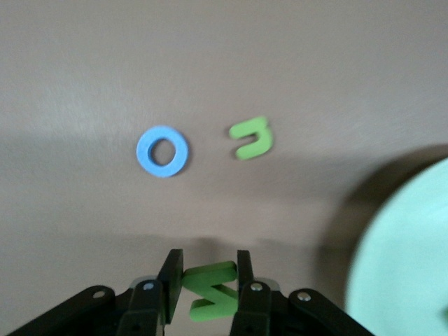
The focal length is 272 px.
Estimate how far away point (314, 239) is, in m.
0.185
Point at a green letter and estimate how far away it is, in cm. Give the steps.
Location: (210, 291)
Edge pixels: (207, 265), (217, 318)
Span in pixels = sqrt((217 - 207)^2 + (318 - 265)^2) = 54 px
Actual span: about 3.2 cm
Distance = focal length * actual span / span in pixels = 272 * 3.2 / 54 = 16.1 cm
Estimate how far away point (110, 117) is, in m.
0.177
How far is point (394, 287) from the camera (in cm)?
18.3
